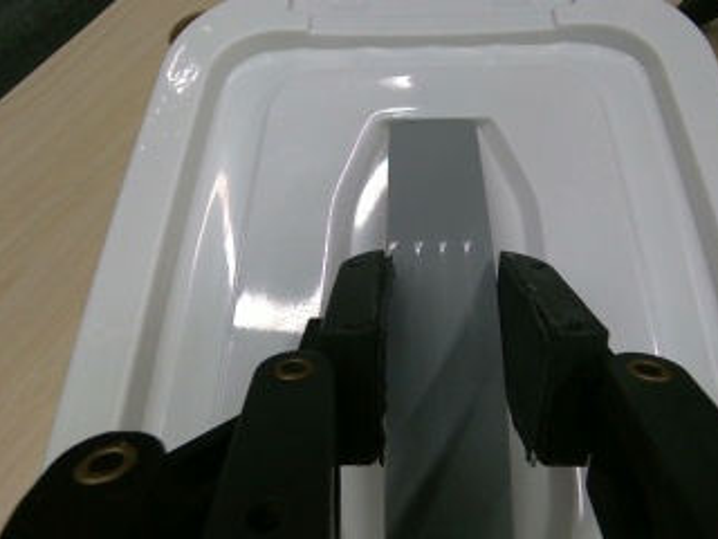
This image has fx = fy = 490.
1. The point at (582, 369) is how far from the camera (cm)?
That's 7.3 cm.
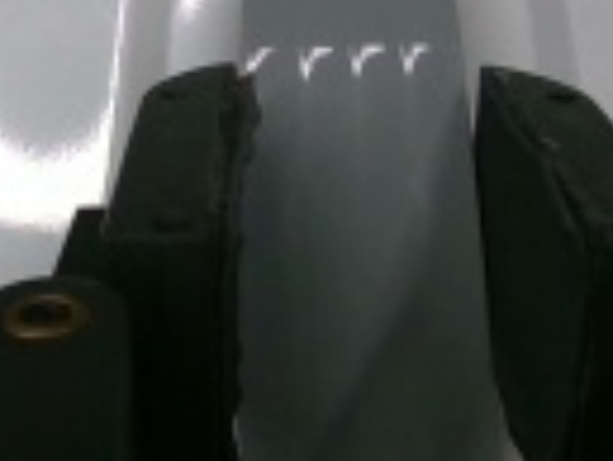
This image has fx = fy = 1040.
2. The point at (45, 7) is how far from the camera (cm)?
That's 17.8 cm.
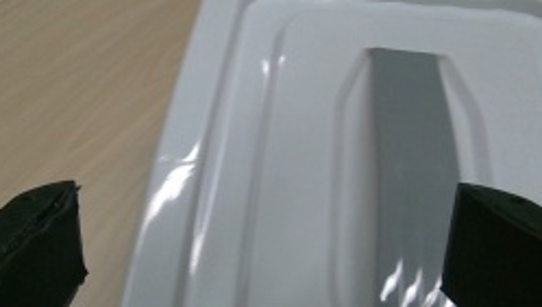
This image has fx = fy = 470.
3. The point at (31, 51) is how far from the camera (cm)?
That's 36.4 cm.
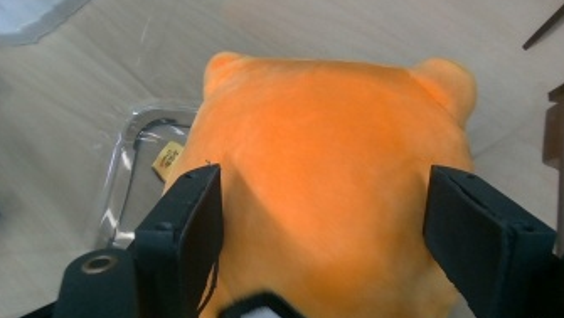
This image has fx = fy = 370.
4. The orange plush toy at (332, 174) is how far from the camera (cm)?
That's 9.7 cm.
